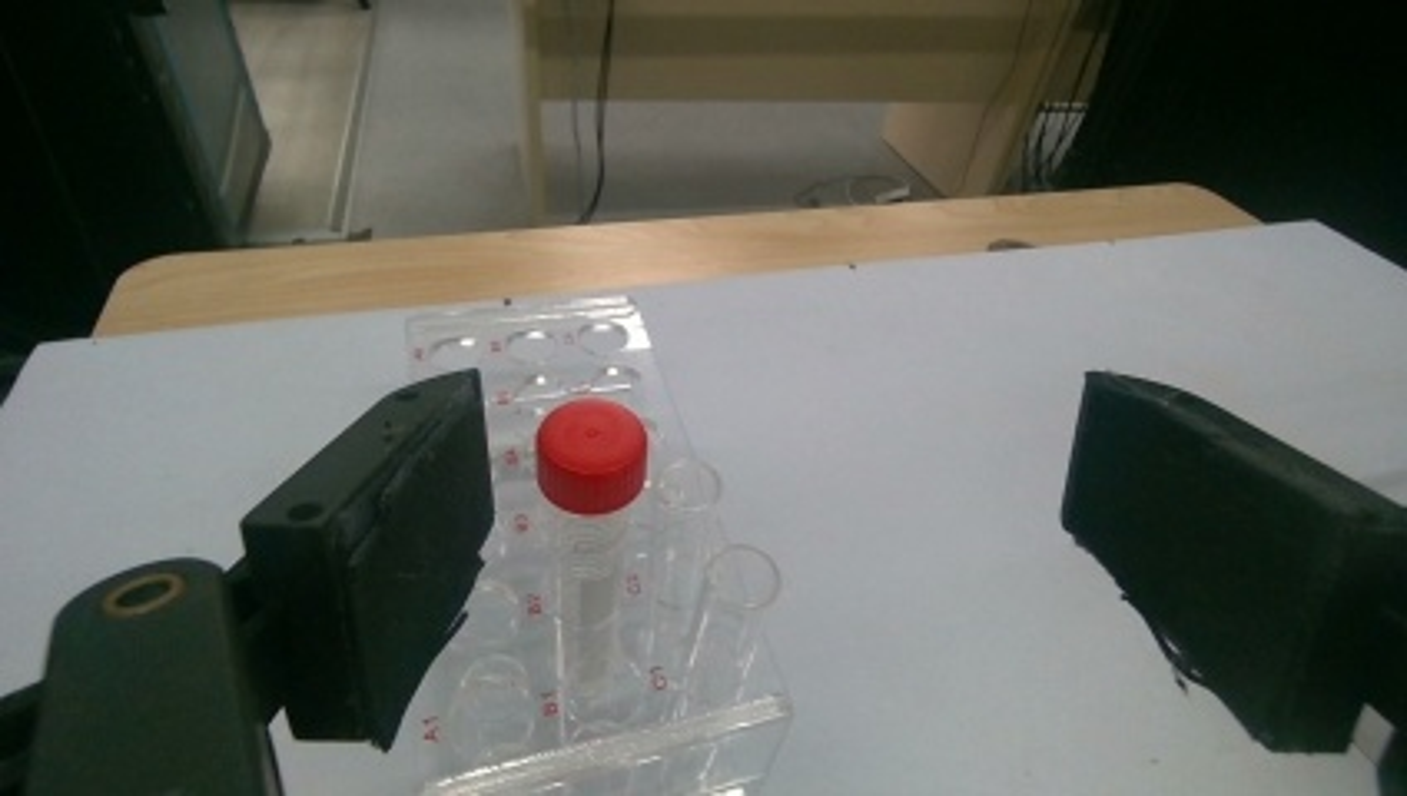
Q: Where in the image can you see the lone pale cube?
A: I can't find the lone pale cube in this picture.
